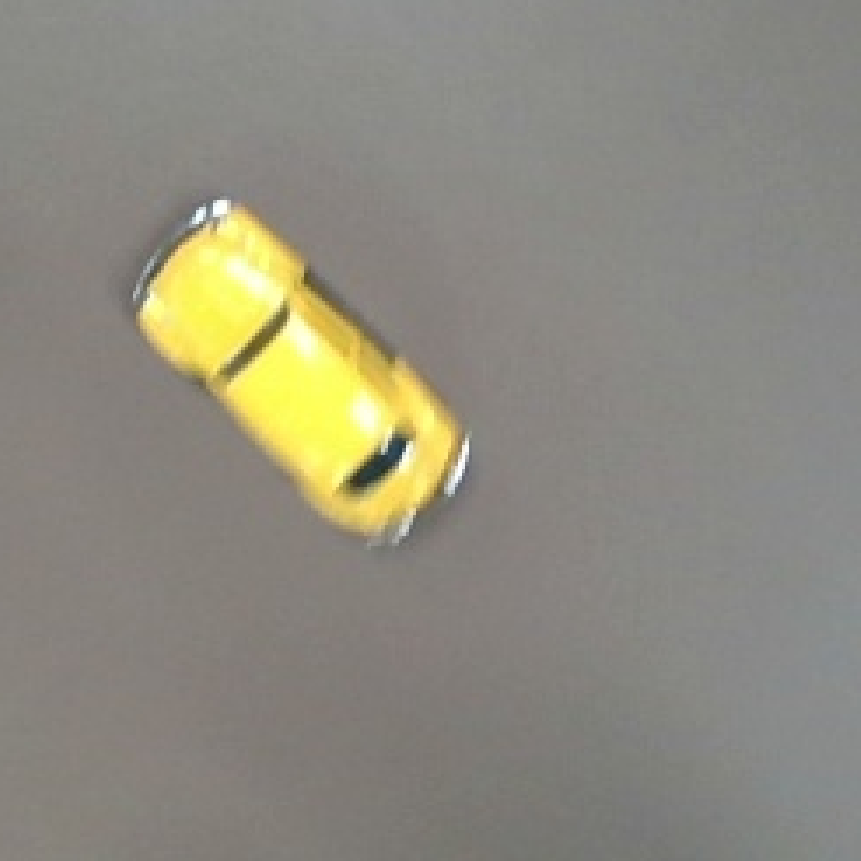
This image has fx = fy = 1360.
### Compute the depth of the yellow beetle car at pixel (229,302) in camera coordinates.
0.389 m.

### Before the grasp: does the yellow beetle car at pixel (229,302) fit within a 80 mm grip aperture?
Yes.

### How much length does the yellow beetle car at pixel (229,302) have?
0.112 m.

